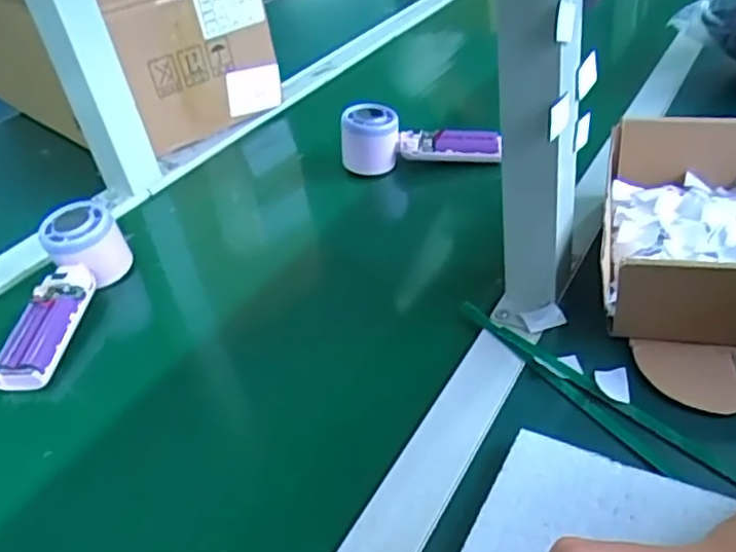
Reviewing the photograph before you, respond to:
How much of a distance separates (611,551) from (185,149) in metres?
0.638

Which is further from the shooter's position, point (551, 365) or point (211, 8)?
point (211, 8)

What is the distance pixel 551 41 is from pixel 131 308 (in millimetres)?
431

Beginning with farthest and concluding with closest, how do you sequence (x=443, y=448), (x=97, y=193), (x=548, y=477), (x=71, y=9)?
(x=97, y=193)
(x=71, y=9)
(x=443, y=448)
(x=548, y=477)

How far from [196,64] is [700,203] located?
535 mm

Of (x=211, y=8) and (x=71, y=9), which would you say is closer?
(x=71, y=9)

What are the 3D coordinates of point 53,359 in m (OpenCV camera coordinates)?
(-0.225, 0.060, 0.524)

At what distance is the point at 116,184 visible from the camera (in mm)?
712

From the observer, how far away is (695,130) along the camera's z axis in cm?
54.4

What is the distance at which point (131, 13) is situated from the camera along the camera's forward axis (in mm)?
693

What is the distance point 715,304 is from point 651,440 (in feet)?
0.322

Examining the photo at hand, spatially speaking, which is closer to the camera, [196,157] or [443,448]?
[443,448]

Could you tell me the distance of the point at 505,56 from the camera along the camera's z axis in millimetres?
399

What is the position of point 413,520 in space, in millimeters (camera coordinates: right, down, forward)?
(26, 135, 377)

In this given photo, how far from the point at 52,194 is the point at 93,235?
0.590ft

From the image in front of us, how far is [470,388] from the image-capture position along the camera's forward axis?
0.452m

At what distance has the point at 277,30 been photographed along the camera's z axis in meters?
1.356

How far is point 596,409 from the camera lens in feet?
1.348

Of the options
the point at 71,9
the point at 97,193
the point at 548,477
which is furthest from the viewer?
the point at 97,193

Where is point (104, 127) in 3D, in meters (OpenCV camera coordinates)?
(-0.246, -0.140, 0.672)

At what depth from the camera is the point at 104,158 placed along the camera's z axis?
0.699 m

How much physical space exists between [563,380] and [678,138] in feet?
0.856

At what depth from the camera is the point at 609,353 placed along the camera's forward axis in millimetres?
446
